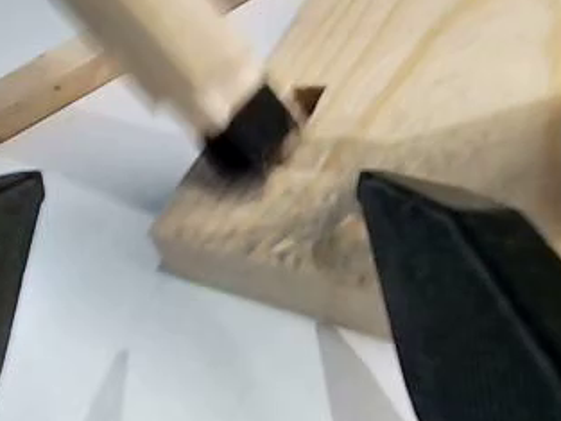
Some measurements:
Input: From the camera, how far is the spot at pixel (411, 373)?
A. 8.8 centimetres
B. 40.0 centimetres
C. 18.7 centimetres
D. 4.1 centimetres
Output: A. 8.8 centimetres
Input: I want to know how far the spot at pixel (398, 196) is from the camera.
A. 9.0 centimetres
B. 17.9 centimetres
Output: A. 9.0 centimetres
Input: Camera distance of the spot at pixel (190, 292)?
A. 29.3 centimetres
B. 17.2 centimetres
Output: B. 17.2 centimetres
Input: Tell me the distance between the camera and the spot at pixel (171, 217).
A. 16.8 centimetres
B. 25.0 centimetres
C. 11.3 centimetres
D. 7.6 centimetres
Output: A. 16.8 centimetres
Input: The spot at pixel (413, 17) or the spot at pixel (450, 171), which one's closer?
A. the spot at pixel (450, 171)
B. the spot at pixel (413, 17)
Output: A. the spot at pixel (450, 171)
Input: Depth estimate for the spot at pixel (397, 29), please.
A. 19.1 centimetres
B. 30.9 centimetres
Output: A. 19.1 centimetres
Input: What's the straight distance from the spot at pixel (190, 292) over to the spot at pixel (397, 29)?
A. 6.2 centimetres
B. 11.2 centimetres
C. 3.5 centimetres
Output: B. 11.2 centimetres
